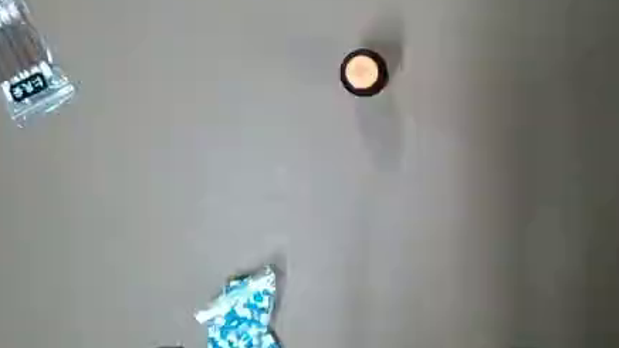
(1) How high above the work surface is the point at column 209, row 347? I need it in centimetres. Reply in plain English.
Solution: It's 2.0 cm up.
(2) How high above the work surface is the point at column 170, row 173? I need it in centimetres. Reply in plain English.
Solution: It's 0.0 cm up.
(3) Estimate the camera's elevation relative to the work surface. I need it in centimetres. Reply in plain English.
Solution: It's 59.5 cm up.
